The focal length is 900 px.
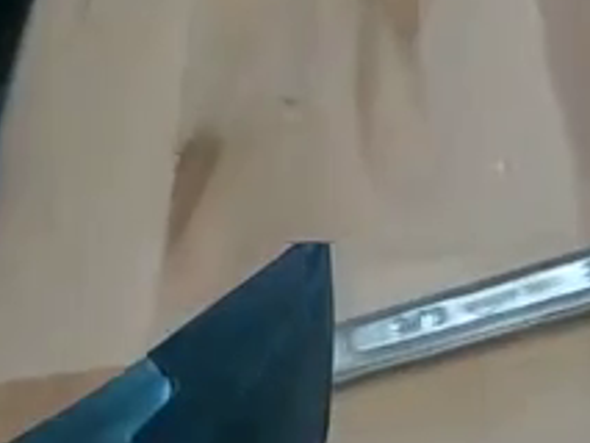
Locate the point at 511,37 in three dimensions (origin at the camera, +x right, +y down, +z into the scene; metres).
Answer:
(0.049, -0.041, 0.196)

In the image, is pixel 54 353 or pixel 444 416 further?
pixel 54 353

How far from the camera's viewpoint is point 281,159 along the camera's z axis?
0.203m

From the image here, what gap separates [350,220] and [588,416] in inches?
2.48

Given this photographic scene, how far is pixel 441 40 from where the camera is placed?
20.3 cm

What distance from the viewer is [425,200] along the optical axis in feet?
0.602

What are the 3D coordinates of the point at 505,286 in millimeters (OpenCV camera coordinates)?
(40, 12, 167)

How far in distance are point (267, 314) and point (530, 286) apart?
9.2 cm

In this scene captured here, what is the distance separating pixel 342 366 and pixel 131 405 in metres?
0.105

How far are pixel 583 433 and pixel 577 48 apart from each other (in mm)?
84

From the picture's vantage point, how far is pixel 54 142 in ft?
0.763

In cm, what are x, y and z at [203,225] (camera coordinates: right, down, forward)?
(-1.9, 0.1, 20.2)

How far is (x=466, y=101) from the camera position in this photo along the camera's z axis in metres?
0.192

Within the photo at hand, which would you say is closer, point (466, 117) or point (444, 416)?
point (444, 416)

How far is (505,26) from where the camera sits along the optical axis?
0.198 metres

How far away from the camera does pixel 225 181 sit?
206 millimetres

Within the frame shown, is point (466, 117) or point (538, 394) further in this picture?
point (466, 117)

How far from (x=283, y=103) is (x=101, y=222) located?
0.050 meters

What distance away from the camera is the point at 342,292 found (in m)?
0.180

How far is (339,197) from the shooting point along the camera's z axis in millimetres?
192

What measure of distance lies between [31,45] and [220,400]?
208mm
